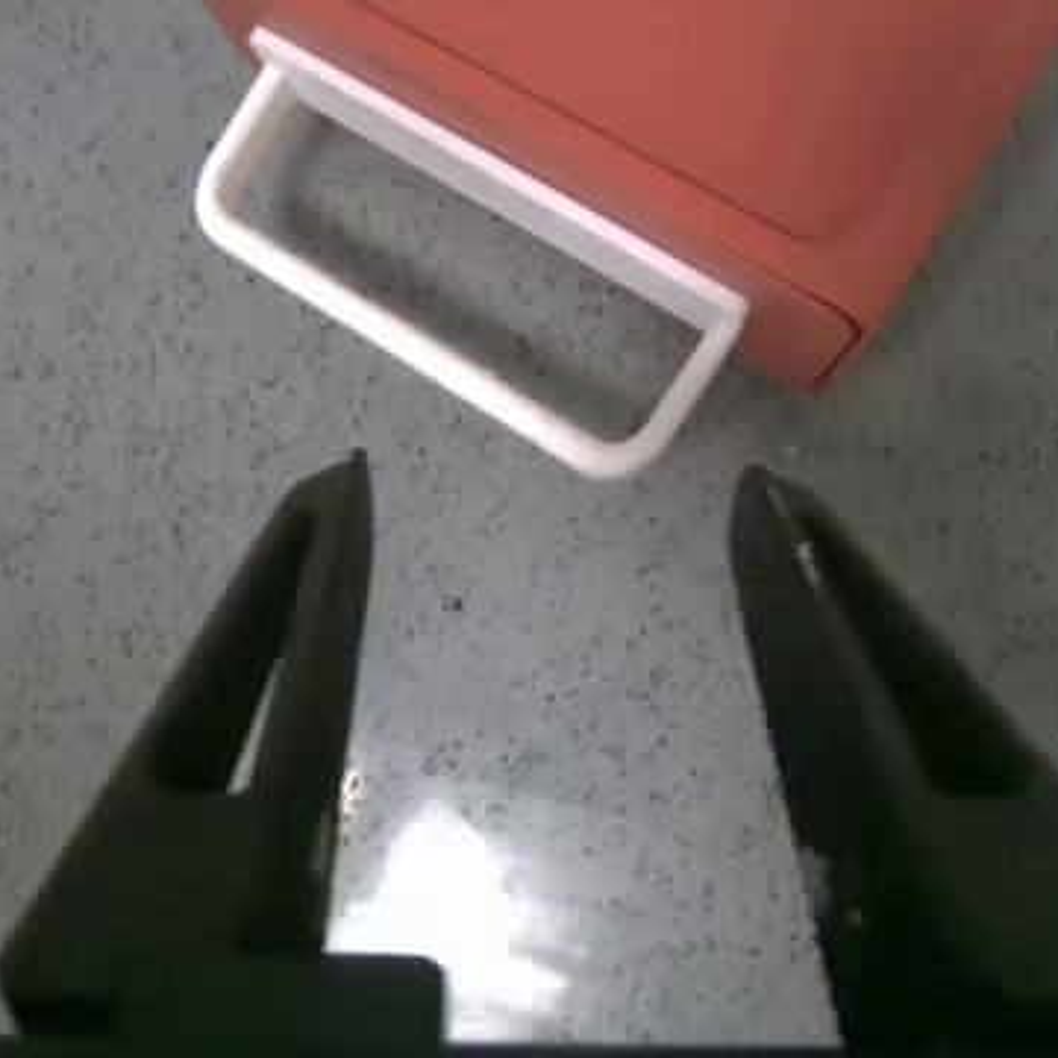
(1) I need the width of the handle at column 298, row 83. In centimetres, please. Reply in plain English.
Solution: The handle at column 298, row 83 measures 5.5 cm across.
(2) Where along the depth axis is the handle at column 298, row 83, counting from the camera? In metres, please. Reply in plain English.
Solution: The distance from the camera to the handle at column 298, row 83 is 0.259 m.
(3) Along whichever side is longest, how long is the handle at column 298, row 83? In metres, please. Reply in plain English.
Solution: The length of the handle at column 298, row 83 is about 0.148 m.
